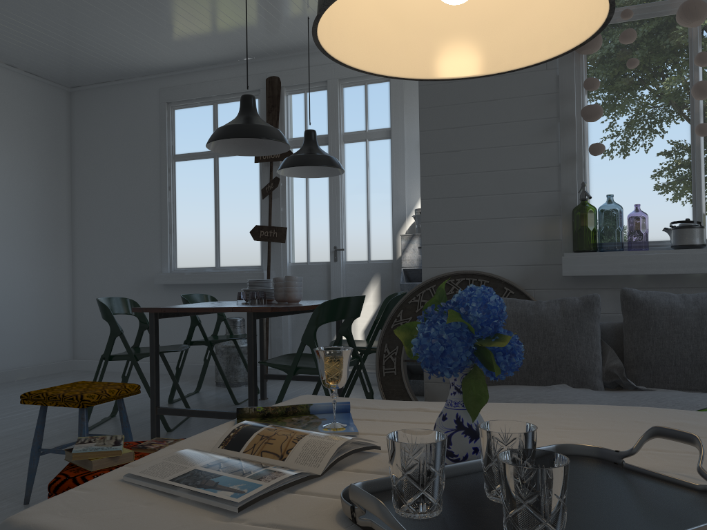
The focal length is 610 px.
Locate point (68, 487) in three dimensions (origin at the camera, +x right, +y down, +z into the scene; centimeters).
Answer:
(-77, 57, 165)

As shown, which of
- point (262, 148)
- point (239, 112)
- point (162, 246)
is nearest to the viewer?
point (239, 112)

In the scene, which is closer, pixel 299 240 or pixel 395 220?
pixel 395 220

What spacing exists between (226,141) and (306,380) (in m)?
2.20

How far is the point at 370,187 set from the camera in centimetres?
664

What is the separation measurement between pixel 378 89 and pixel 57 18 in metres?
3.24

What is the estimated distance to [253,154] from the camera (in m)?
5.06

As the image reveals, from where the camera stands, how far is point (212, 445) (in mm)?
1378

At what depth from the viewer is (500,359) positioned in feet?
3.83

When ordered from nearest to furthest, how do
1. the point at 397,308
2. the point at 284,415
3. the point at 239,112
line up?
1. the point at 284,415
2. the point at 397,308
3. the point at 239,112

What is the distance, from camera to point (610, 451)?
46.9 inches

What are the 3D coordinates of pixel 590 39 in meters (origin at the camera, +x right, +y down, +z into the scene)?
(0.51, -0.51, 1.31)

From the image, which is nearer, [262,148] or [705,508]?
[705,508]

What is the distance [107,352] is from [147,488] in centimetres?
367

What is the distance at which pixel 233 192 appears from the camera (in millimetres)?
7233

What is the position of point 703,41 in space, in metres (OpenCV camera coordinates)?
(1.99, -1.33, 3.48)

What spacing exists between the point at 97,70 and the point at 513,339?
7.47m

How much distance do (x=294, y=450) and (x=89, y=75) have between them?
24.9 feet

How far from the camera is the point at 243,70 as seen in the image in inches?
280

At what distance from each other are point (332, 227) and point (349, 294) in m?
0.76

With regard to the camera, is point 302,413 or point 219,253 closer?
point 302,413

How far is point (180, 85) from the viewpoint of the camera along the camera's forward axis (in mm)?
7417

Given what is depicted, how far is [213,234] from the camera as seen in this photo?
288 inches
